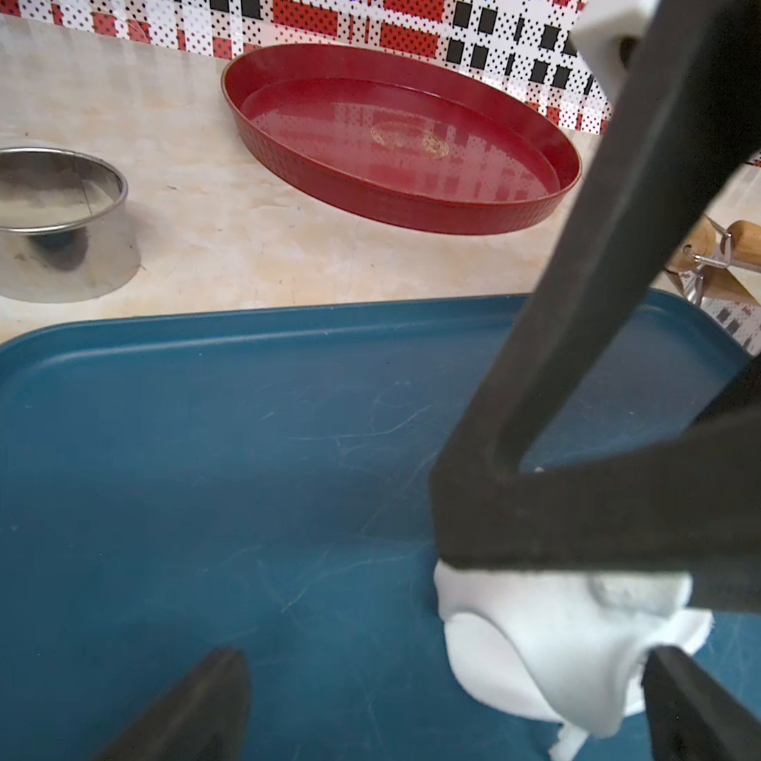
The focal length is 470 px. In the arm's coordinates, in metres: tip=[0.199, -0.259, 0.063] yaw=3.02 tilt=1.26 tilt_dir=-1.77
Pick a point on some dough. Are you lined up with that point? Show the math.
Dough: pixel (552, 647)
Spot straight below the gripper: (440, 674)
Offset right in the image ≈ 0.023 m
Offset up in the image ≈ 0.005 m
Image right, in the arm's axes = (cos(yaw), sin(yaw)) = (cos(3.02), sin(3.02)) = (-0.993, 0.121)
Image up, in the arm's axes = (-sin(yaw), cos(yaw)) = (-0.121, -0.993)
Move = offset right × image right + offset up × image up = 0.023 × (-0.993, 0.121) + 0.005 × (-0.121, -0.993) = (-0.023, -0.002) m
Goal = tip + move = (0.199, -0.259) + (-0.023, -0.002) = (0.176, -0.261) m
Length of the move = √((-0.023)² + (-0.002)²) = 0.023 m
Lined up (within 0.02 m)? 0.023 ≥ 0.02, so no
